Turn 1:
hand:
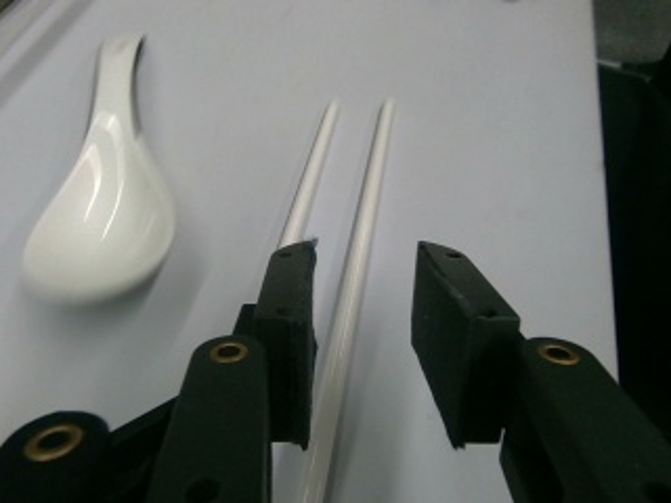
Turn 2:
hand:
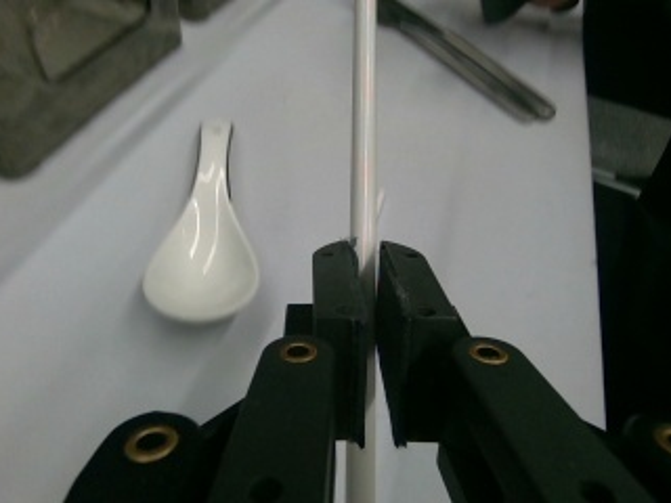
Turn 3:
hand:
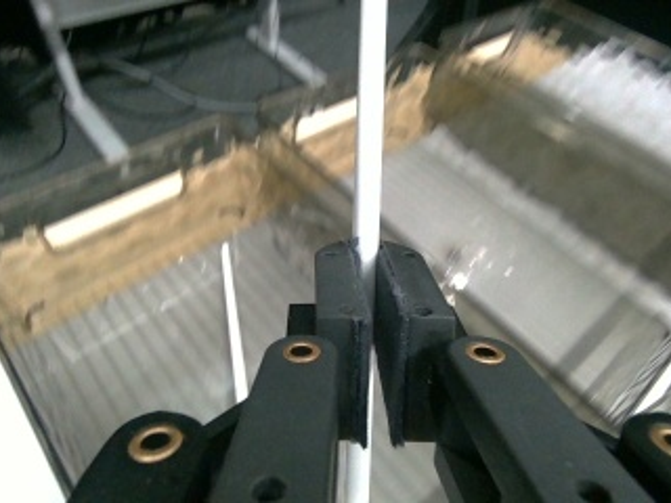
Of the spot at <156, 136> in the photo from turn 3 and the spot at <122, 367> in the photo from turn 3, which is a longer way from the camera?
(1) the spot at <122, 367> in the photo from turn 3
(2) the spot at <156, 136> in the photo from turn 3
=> 2
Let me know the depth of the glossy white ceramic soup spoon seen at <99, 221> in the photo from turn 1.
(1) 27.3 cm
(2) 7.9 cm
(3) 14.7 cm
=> 3
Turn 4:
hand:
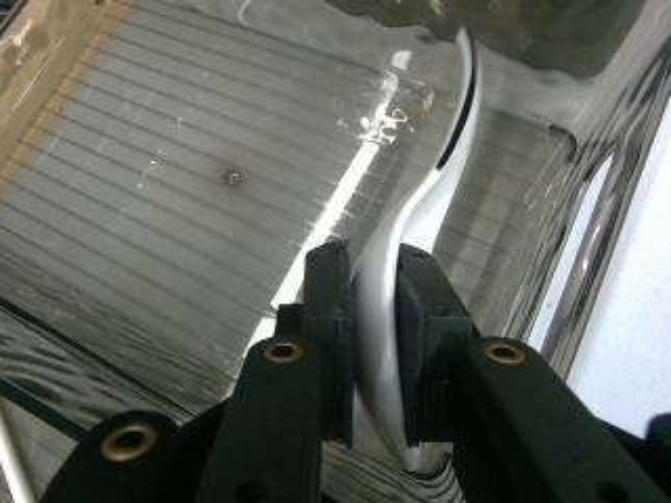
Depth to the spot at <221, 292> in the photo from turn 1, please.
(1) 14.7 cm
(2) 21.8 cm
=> 1
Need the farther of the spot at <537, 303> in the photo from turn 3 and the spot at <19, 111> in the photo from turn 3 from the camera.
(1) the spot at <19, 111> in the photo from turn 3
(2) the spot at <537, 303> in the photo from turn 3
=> 1
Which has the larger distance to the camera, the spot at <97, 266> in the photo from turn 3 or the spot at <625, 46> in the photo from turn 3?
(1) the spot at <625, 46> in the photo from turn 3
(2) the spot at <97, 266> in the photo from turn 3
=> 1
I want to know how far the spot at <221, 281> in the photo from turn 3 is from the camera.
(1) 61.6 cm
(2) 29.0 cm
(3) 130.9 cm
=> 2
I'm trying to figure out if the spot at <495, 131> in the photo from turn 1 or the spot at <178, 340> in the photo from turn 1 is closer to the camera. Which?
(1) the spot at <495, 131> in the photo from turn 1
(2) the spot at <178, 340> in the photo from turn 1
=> 2
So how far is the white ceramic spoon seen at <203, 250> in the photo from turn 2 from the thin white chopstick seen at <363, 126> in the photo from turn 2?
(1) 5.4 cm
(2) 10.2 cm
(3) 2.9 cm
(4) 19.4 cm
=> 2
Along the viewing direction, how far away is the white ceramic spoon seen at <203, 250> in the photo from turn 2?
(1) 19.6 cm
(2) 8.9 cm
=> 1
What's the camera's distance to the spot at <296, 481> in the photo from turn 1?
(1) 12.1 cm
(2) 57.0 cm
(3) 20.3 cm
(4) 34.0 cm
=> 1
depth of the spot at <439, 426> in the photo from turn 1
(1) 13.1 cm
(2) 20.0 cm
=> 1
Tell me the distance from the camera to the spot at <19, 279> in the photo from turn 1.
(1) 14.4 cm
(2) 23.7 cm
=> 1
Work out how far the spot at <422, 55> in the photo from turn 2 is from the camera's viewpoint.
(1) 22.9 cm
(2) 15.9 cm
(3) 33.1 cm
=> 3
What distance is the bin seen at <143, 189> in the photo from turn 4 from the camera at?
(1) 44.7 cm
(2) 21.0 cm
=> 2
